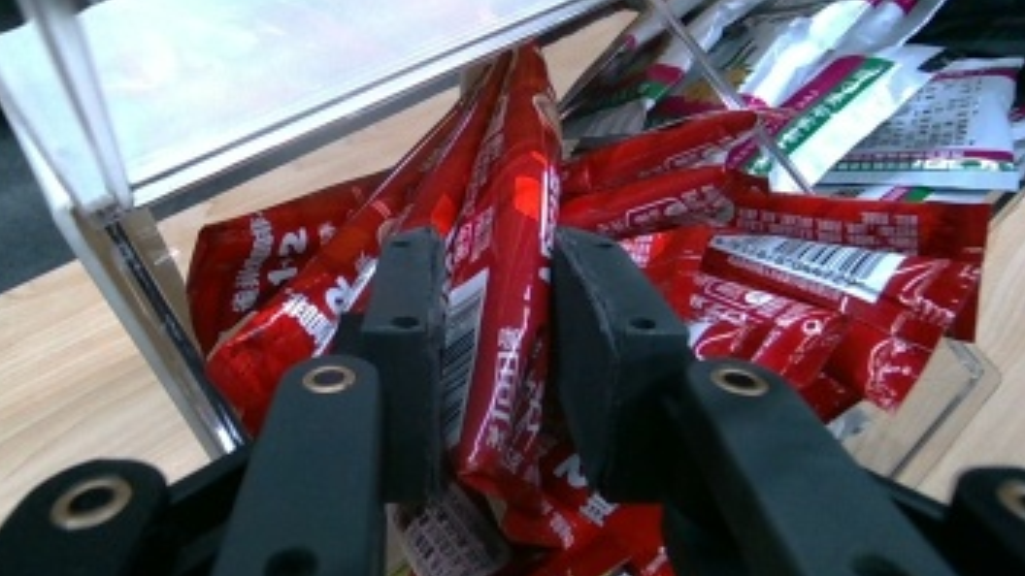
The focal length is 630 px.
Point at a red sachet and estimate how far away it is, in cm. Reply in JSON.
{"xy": [496, 362], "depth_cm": 8.4}
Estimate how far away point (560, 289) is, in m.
0.089
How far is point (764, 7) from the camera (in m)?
0.185
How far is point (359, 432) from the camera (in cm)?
6.1
